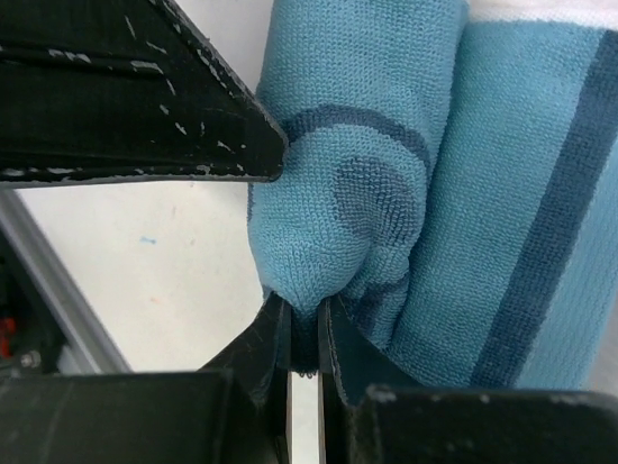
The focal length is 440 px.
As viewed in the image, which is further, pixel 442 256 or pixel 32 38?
pixel 442 256

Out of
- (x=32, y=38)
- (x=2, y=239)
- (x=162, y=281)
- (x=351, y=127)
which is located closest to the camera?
(x=32, y=38)

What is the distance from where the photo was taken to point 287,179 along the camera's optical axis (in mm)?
124

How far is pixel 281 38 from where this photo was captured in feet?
0.41

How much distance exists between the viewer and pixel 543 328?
4.93 inches

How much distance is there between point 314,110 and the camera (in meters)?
0.12

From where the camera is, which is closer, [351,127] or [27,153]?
[27,153]

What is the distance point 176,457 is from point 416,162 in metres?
0.11

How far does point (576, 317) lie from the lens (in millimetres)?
122

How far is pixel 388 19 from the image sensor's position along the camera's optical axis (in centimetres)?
12.0

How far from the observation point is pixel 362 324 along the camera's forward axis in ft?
0.46

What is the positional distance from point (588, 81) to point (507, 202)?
3.9cm

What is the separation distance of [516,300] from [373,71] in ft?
0.26

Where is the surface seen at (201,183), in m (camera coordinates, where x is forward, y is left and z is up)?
(0.243, 0.059, 0.026)

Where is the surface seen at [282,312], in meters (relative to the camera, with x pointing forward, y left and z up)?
(0.116, 0.007, -0.021)

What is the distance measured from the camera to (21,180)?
86mm

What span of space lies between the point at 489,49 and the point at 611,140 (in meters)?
0.04

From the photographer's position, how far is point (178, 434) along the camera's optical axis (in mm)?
31

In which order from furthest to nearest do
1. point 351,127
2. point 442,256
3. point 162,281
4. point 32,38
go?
1. point 162,281
2. point 442,256
3. point 351,127
4. point 32,38

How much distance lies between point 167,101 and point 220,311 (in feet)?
0.52

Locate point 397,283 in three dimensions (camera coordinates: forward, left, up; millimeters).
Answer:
(140, -28, -16)

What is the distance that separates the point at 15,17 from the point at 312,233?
7.8 centimetres
